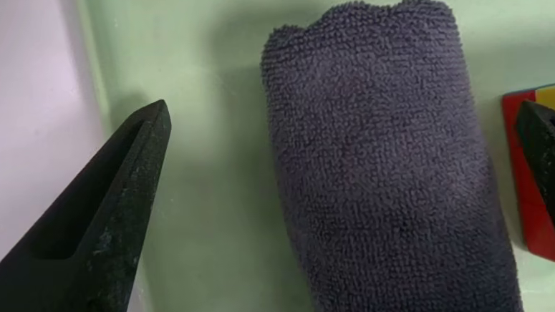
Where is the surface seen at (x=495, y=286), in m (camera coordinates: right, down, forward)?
(0.050, 0.030, 0.105)

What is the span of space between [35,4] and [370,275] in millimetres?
122

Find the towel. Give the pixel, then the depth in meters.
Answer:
(384, 195), 0.102 meters

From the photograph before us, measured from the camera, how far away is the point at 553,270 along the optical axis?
16.0cm

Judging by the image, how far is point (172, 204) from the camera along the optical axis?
0.144 meters

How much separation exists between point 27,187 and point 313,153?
8.8 cm

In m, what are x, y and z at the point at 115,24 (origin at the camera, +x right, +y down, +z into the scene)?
(-0.049, -0.040, 0.140)

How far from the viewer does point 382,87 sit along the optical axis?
10.2cm

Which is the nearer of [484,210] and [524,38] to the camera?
[484,210]

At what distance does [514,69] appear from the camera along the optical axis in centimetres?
15.6

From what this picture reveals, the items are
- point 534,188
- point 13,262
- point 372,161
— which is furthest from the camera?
point 534,188

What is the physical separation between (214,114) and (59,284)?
0.082 meters

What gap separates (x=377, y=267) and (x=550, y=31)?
11.5 centimetres

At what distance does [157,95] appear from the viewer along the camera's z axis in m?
0.142

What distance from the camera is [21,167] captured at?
5.48 inches

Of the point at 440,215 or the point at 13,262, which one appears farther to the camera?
the point at 440,215

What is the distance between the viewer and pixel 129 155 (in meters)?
0.097

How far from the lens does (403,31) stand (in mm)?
101
